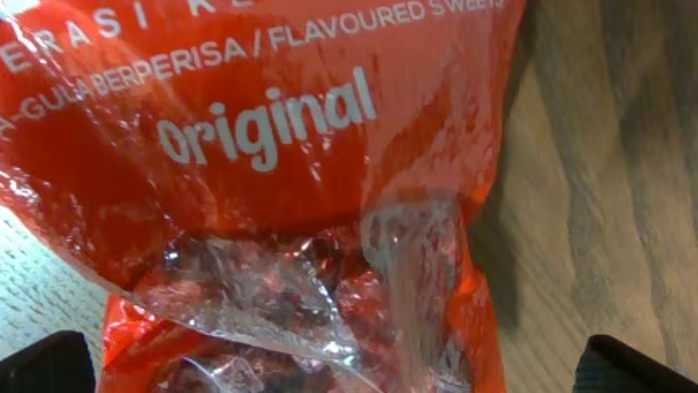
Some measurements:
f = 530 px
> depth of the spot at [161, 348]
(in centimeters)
10.0cm
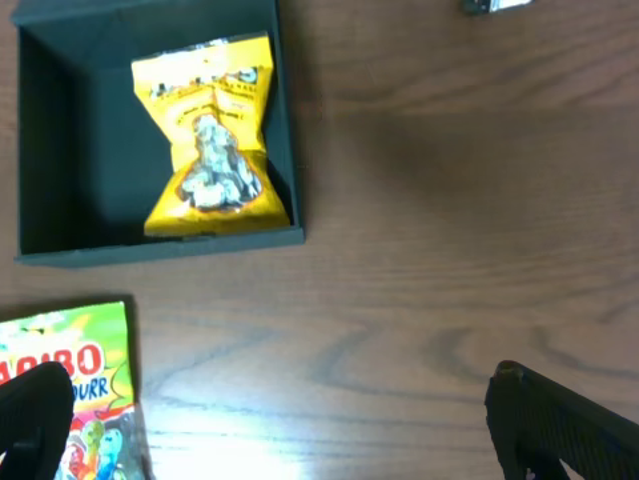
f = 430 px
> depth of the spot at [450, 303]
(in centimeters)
35.5cm
